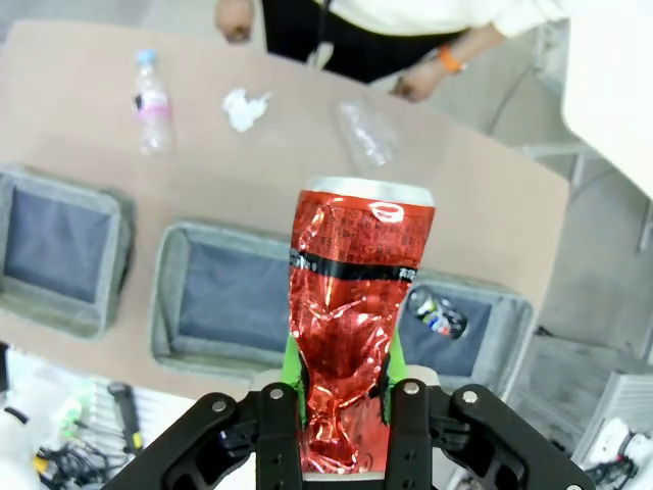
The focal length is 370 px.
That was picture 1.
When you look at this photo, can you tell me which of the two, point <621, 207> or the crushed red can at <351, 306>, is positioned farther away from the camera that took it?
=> Point <621, 207>
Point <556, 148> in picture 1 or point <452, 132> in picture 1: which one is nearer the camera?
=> Point <452, 132> in picture 1
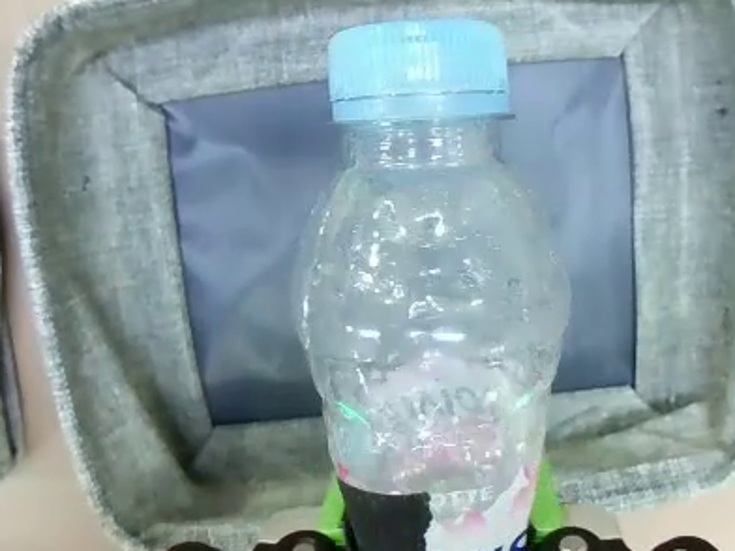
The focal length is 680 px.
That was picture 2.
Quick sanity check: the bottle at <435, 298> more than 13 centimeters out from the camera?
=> No
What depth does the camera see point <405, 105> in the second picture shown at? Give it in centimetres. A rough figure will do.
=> 10 centimeters
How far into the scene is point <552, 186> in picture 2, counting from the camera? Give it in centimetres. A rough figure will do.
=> 30 centimeters
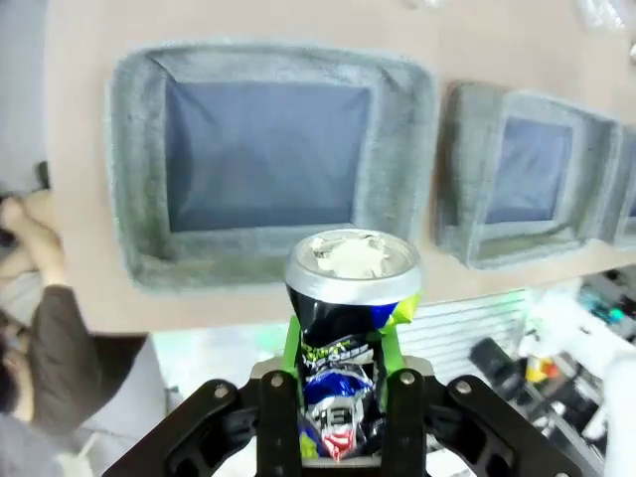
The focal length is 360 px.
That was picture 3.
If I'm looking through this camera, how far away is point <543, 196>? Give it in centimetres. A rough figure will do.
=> 49 centimeters
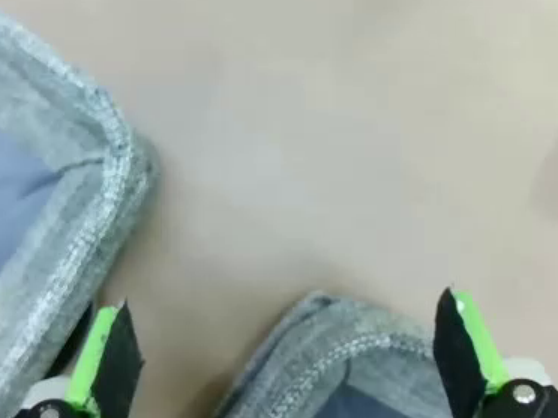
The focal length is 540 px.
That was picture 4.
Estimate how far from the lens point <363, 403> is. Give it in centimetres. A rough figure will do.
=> 24 centimeters
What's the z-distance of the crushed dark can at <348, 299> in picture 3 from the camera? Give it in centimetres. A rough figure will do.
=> 11 centimeters
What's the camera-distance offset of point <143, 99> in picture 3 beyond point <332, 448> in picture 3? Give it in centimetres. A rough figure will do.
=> 18 centimeters
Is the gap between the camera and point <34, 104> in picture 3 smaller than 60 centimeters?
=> No
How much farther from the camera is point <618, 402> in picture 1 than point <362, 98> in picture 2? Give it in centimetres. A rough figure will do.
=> 101 centimeters
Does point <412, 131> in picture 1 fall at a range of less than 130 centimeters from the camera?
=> Yes
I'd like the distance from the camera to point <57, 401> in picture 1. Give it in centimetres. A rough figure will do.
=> 62 centimeters
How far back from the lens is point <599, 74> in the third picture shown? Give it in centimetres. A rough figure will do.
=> 43 centimeters
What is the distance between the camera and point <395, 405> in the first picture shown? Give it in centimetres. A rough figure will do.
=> 10 centimeters
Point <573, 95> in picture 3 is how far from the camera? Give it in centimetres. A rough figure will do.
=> 43 centimeters
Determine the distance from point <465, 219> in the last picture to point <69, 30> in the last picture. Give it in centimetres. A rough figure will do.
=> 22 centimeters
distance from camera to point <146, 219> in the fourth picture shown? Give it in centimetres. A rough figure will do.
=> 24 centimeters
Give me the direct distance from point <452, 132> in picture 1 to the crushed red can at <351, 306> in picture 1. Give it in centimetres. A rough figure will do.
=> 60 centimeters
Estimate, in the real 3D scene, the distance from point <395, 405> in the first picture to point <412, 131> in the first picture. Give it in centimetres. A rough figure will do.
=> 58 centimeters
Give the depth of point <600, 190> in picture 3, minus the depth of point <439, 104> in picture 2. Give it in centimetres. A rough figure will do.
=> 34 centimeters
